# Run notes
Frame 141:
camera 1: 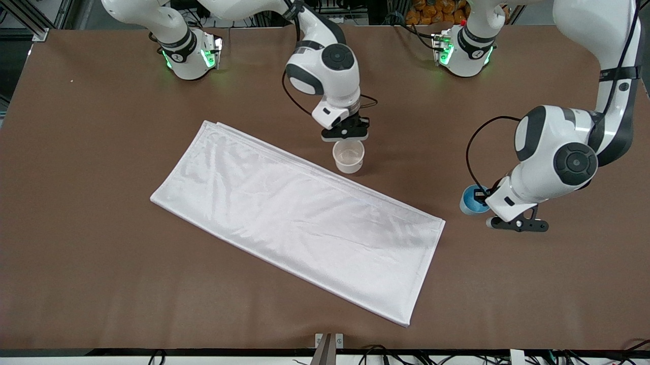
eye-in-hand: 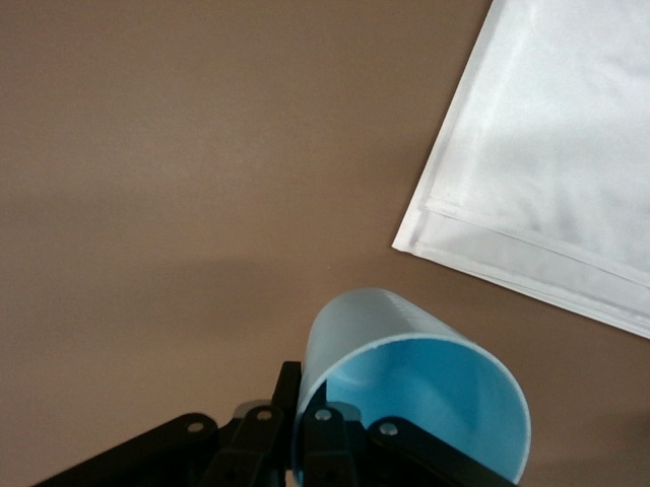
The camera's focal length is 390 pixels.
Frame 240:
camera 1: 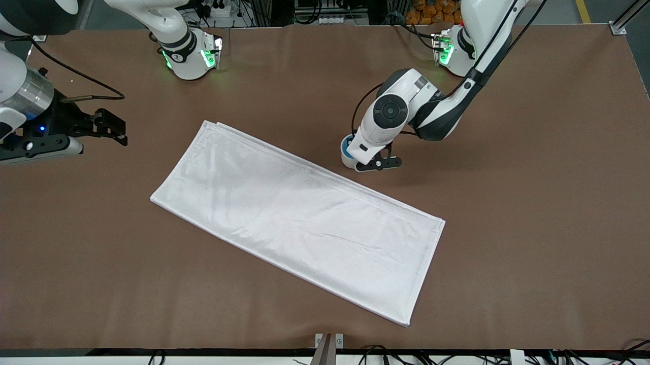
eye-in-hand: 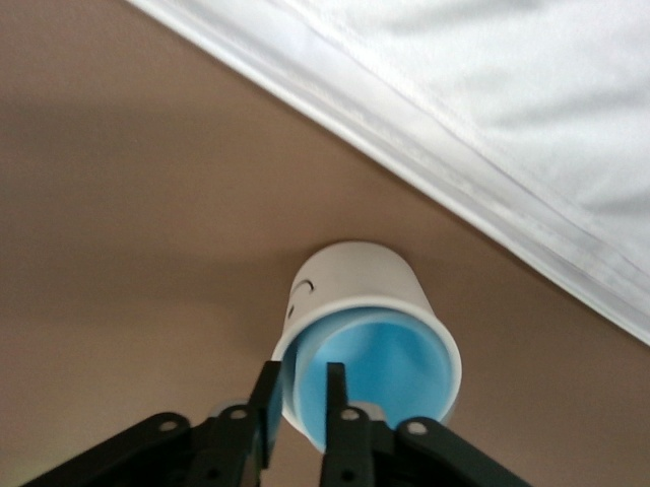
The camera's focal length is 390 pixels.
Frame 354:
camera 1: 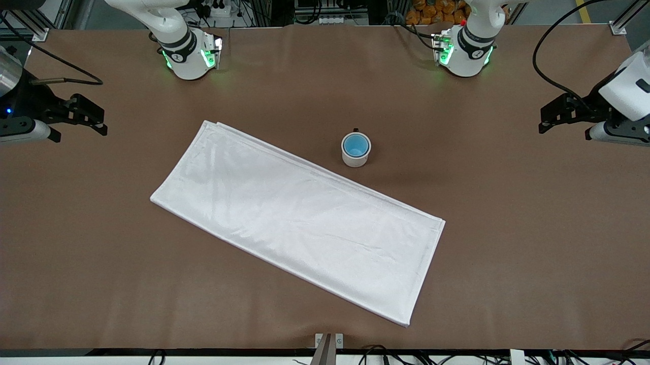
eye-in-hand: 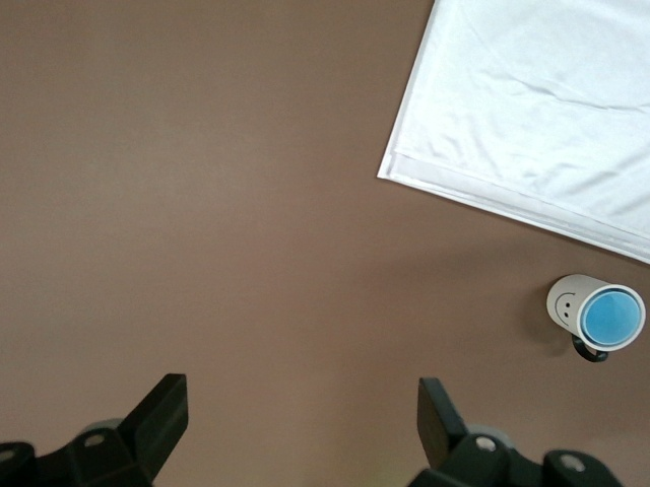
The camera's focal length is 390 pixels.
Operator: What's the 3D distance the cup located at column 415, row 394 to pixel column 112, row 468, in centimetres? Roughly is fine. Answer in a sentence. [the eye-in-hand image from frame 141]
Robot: The distance is about 14 cm.
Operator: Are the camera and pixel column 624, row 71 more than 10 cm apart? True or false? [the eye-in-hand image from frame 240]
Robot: true
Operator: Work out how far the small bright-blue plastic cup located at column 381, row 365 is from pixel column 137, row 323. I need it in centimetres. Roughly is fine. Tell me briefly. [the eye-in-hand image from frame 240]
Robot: ~17 cm
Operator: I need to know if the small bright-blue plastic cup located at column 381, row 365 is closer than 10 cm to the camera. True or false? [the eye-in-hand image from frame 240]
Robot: false
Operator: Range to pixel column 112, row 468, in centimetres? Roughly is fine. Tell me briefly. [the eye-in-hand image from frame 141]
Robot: 9 cm.
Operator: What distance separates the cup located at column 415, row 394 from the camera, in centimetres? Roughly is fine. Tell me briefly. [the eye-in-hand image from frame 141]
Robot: Estimated at 20 cm.
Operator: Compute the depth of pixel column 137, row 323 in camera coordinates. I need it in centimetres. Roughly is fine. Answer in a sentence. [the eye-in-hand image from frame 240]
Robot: It's roughly 28 cm from the lens.
